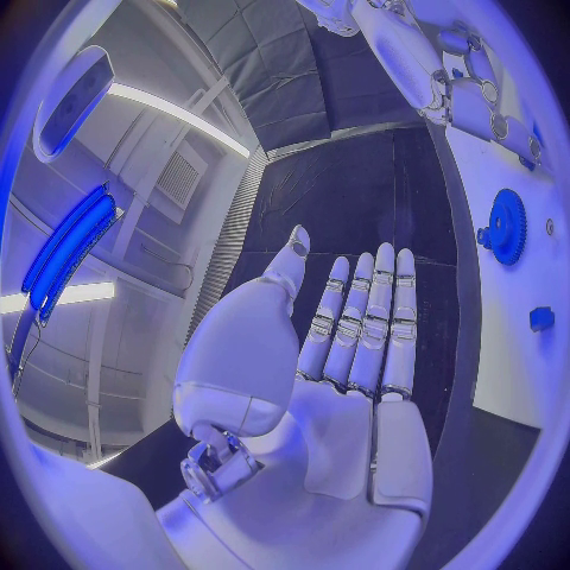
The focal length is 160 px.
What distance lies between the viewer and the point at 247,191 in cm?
141.8

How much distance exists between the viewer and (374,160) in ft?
2.450

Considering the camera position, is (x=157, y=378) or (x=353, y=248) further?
(x=157, y=378)

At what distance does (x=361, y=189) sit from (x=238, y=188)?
4.266 ft

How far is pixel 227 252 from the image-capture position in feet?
4.447

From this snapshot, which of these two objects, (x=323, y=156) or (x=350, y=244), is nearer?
(x=350, y=244)

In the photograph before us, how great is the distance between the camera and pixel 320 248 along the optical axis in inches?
32.15

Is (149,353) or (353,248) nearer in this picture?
(353,248)

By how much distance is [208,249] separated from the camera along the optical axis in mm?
1602

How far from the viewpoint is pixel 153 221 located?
1.429 meters

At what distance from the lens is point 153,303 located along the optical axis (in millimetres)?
1447

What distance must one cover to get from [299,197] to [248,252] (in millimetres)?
469

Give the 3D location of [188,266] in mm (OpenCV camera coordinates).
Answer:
(-1199, -208, 1722)

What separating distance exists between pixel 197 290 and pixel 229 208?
768 mm

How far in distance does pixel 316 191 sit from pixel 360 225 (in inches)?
13.69

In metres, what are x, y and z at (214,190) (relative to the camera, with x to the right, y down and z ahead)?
(-0.958, -1.029, 1.840)

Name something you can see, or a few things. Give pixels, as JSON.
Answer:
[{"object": "gear", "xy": [507, 227]}]

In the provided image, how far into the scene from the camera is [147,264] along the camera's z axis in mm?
1441
